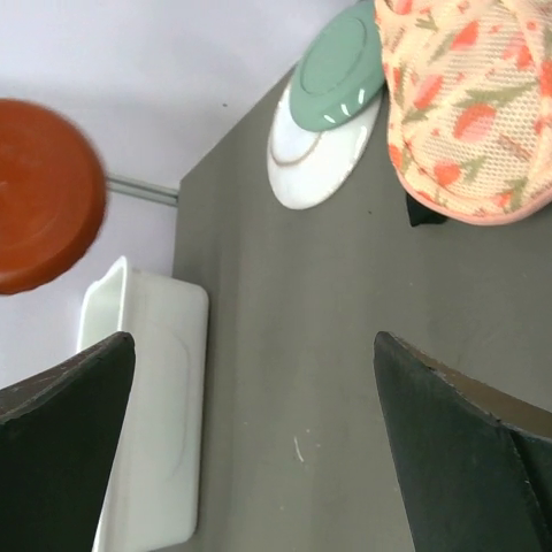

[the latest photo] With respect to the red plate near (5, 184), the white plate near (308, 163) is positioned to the right in the frame.
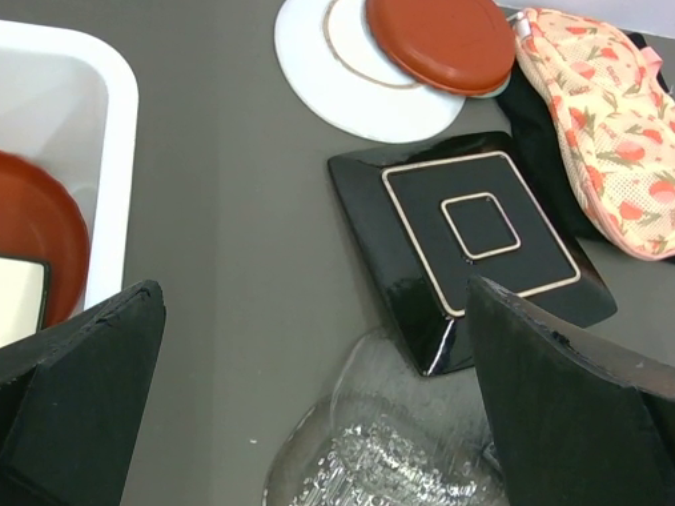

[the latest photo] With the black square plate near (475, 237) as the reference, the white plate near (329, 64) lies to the left in the picture.
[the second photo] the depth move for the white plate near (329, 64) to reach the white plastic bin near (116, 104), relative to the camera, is closer
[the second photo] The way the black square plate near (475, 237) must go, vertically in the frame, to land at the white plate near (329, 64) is up.
